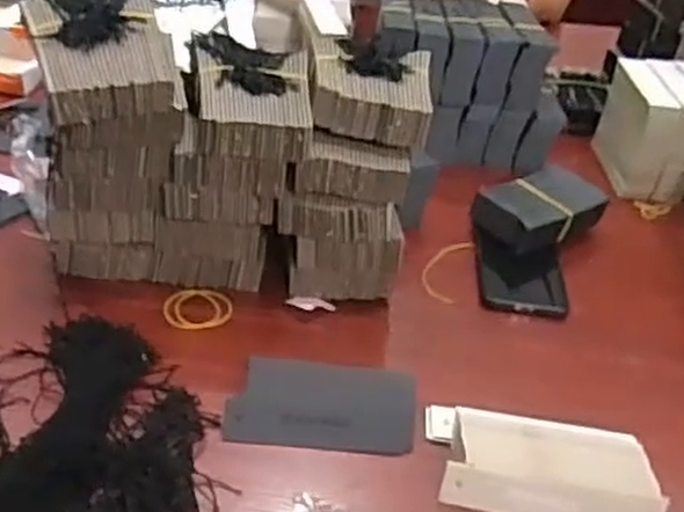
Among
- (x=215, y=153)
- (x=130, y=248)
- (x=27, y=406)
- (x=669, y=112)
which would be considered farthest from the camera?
(x=669, y=112)

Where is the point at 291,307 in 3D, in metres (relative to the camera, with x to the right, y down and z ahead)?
(-0.044, 0.045, 0.741)

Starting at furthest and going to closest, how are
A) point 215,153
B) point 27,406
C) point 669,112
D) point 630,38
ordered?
point 630,38 > point 669,112 > point 215,153 > point 27,406

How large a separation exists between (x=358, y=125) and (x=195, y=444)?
0.278 m

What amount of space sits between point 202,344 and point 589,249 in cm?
40.2

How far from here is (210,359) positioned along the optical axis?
0.679 metres

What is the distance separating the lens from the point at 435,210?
913 millimetres

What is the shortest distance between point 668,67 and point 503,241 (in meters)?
0.358

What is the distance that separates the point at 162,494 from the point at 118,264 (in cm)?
25.7

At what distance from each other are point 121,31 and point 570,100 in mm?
646

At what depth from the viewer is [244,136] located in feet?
2.177

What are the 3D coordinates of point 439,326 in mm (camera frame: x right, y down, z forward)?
(86, 63, 787)

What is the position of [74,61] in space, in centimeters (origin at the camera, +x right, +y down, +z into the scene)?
(-20.0, -14.6, 62.8)

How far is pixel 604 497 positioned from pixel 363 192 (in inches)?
11.14

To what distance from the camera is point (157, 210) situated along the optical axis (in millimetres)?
721

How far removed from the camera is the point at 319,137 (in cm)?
69.1

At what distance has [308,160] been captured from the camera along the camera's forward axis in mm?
685

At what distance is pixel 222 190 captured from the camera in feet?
2.290

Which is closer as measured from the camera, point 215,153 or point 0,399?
point 0,399

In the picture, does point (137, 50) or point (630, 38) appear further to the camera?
point (630, 38)

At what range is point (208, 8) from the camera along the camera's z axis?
1.150 metres

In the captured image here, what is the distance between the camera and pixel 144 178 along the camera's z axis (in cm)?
69.9

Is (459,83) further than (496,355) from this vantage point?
Yes
